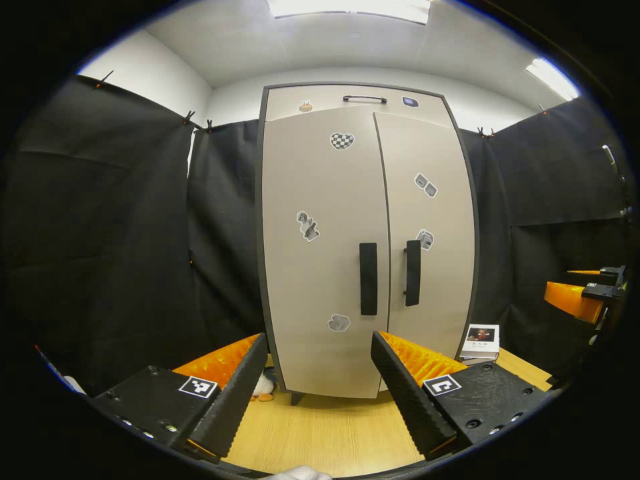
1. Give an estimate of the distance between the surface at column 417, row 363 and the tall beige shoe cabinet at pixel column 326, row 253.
~0.343 metres.
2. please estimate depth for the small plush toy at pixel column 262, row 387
~0.534 metres.
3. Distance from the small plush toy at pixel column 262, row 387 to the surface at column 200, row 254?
~0.741 metres.
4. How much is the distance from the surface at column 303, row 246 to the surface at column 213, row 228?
~0.715 metres.
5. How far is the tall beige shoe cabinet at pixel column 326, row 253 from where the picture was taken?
~0.428 metres.
